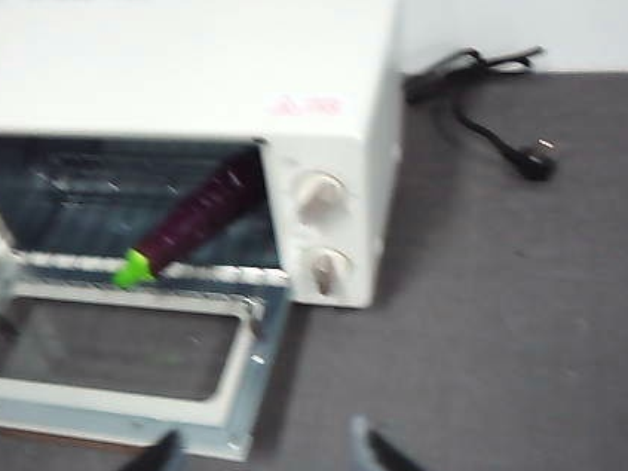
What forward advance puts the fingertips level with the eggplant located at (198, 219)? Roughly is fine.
~40 centimetres.
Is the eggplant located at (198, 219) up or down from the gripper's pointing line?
Down.
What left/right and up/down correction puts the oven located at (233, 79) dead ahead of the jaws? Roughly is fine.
Left: 3 centimetres, up: 6 centimetres.
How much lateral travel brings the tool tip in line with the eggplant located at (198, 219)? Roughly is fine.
Left: 6 centimetres.
